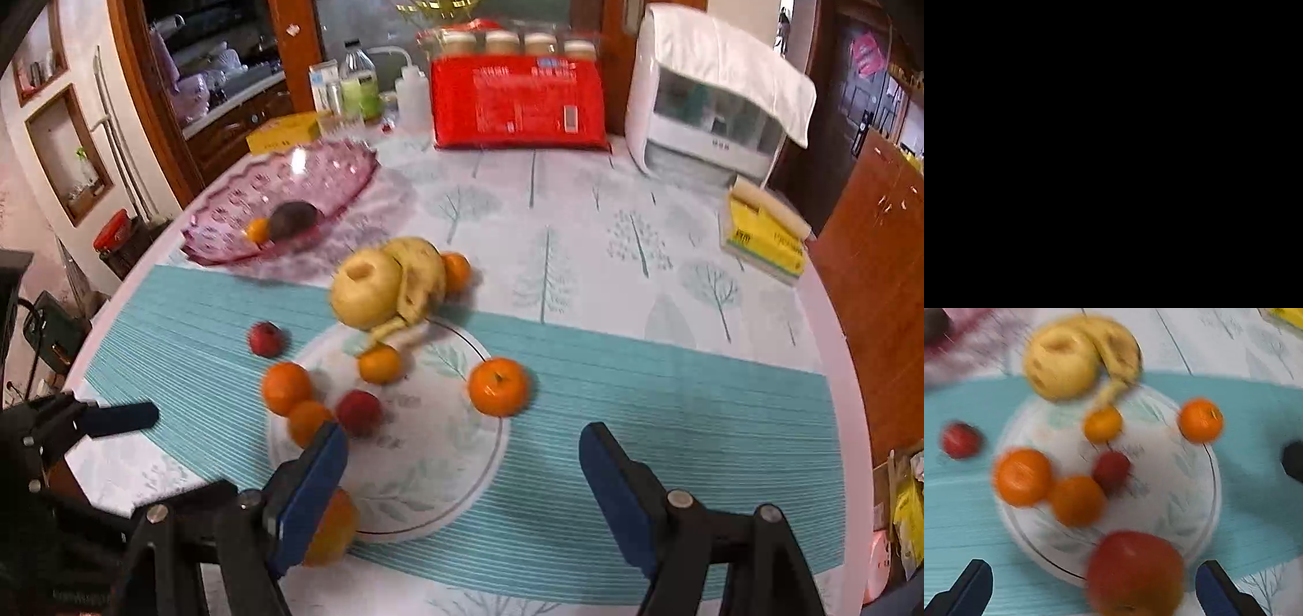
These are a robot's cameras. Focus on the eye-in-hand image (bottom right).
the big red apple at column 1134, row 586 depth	14.9 centimeters.
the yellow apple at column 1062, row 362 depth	22.2 centimeters.
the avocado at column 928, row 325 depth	22.7 centimeters.
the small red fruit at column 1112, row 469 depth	21.4 centimeters.
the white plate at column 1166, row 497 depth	24.4 centimeters.
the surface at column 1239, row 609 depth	7.7 centimeters.
